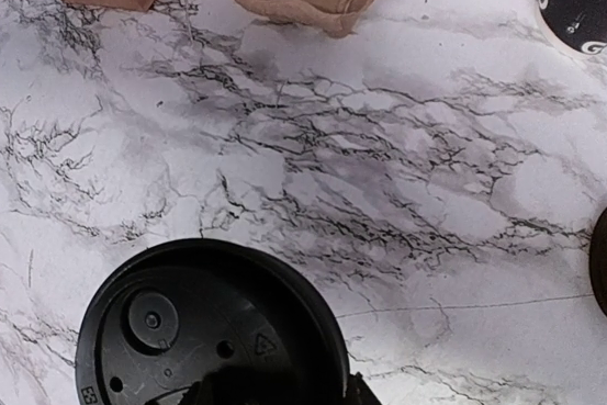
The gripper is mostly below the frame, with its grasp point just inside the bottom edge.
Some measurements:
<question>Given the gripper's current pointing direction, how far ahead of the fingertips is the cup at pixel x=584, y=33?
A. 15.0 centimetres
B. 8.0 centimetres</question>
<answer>A</answer>
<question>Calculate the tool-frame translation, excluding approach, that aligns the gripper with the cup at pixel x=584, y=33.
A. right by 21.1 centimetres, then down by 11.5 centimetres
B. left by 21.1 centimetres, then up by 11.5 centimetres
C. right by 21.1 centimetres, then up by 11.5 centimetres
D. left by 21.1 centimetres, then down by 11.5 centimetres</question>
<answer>C</answer>
